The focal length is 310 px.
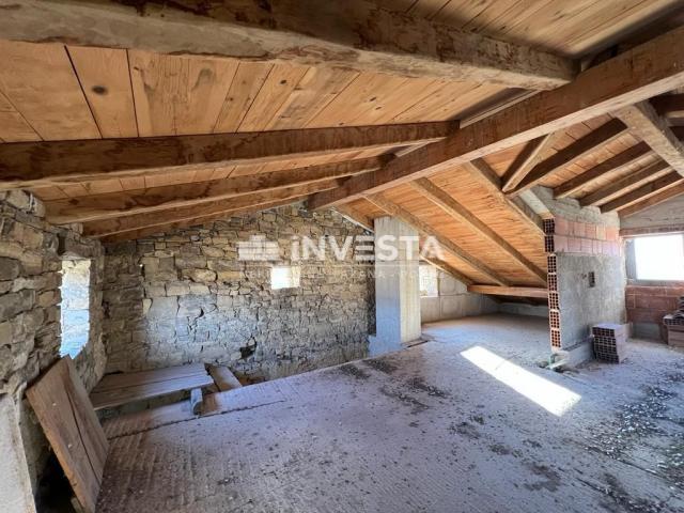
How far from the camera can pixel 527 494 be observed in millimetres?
1901

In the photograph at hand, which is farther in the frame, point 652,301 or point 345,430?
point 652,301

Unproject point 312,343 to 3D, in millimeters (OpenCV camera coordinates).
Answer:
(-503, 1490, 5273)

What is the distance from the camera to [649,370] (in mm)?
3984

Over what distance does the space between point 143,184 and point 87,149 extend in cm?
83

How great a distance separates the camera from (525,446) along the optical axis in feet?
7.82

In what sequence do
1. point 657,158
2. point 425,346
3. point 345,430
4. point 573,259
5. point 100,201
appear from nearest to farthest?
point 100,201, point 345,430, point 657,158, point 573,259, point 425,346

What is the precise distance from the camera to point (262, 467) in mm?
2209

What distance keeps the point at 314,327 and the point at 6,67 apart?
4.81m

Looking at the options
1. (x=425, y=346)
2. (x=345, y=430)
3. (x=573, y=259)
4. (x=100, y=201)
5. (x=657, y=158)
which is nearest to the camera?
(x=100, y=201)

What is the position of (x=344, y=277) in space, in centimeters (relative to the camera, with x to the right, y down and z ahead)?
(5, 38, 569)

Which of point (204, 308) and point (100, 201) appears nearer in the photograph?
point (100, 201)

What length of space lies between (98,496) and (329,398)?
195cm

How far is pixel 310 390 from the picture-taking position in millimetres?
3486

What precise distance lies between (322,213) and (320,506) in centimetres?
426

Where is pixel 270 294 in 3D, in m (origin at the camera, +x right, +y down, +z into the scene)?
(-1.12, 0.60, 4.86)

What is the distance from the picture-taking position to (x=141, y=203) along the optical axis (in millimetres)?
2303

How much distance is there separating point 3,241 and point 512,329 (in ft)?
22.9

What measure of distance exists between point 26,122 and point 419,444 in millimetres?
2958

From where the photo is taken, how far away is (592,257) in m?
4.72

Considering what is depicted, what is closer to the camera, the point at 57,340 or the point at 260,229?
the point at 57,340

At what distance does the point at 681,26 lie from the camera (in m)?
1.36

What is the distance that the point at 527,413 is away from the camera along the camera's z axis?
290 cm
